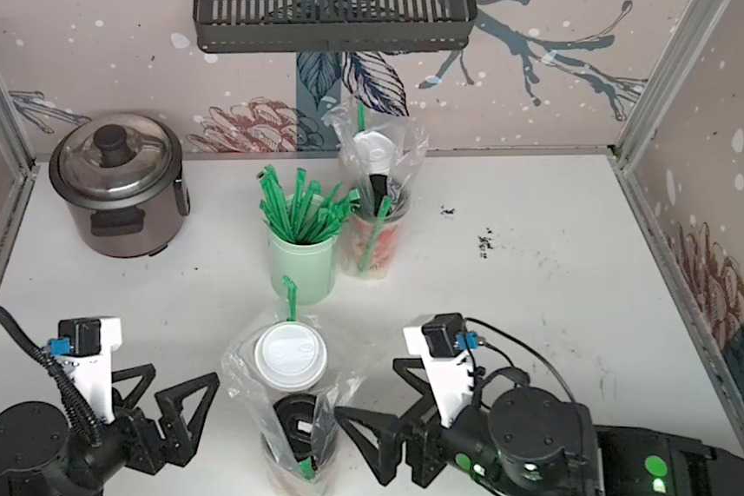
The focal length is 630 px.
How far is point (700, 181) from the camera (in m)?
1.113
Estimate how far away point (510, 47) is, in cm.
111.4
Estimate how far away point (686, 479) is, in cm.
46.9
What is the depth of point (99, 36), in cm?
108.4
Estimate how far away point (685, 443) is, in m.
0.488
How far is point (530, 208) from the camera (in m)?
1.156
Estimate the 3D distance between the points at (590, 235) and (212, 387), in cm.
79.8
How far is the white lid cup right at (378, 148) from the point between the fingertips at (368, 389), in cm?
45.5
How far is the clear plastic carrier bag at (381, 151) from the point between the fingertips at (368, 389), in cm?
44.9
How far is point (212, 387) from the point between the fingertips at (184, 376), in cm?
5.2
